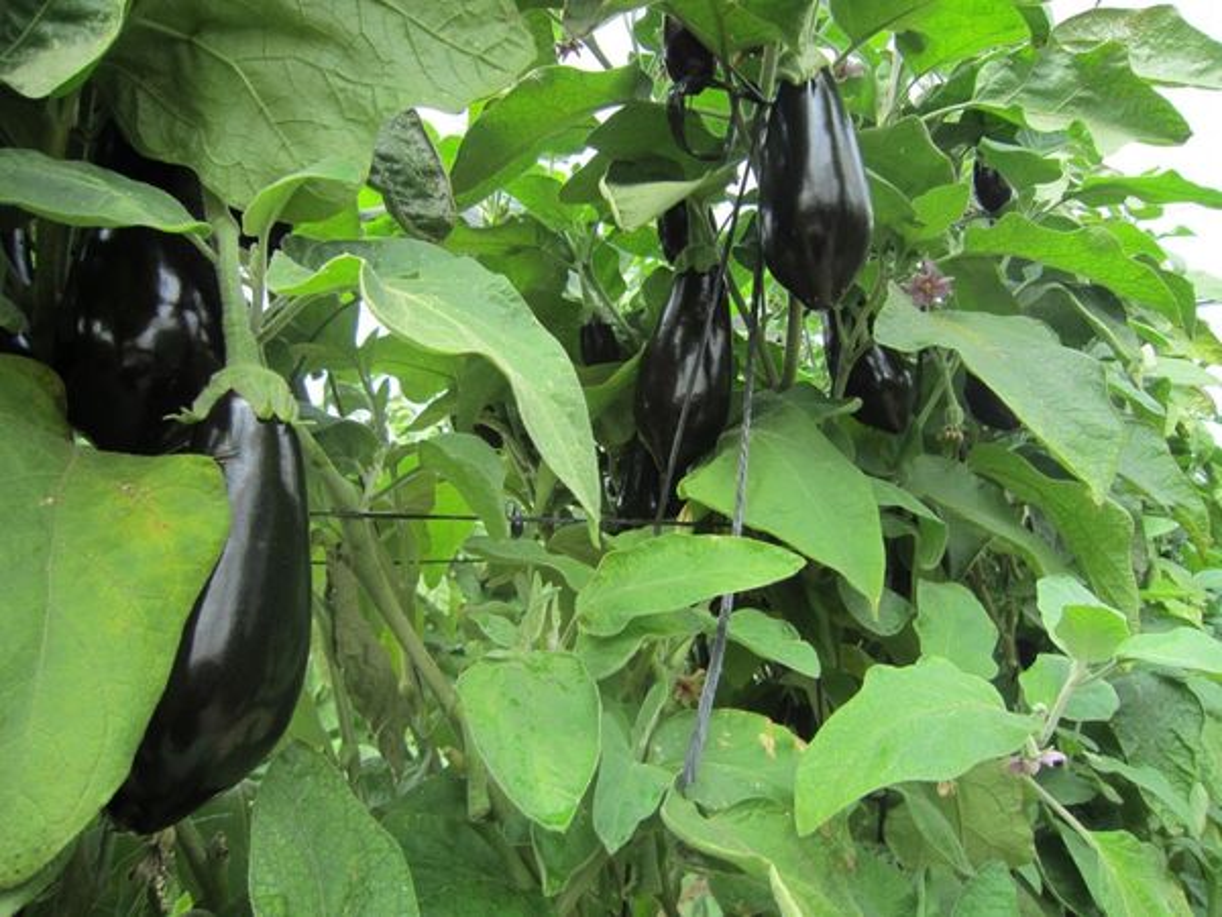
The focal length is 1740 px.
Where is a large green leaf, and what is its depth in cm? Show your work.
Position in the image: (487, 333)
Edge pixels: (383, 243), (599, 488)
Span in the image = sqrt((599 - 383)^2 + (488 - 243)^2) = 327 px
Real span: about 15.0 cm
Depth = focal length * real span / span in the image = 1740 * 15.0 / 327 = 79.8 cm
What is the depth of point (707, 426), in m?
1.167
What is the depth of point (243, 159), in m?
0.890
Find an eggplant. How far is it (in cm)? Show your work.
Position in the image: (231, 630)
Edge pixels: (174, 822), (284, 426)
Span in the image = sqrt((284 - 174)^2 + (822 - 426)^2) = 411 px
Real span: about 17.7 cm
Depth = focal length * real span / span in the image = 1740 * 17.7 / 411 = 74.9 cm
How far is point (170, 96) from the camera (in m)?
0.889
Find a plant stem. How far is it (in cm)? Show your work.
Position in the image: (793, 343)
Edge pixels: (787, 388), (797, 298)
Span in the image = sqrt((797 - 787)^2 + (388 - 298)^2) = 91 px
Real span: about 6.7 cm
Depth = focal length * real span / span in the image = 1740 * 6.7 / 91 = 128.1 cm
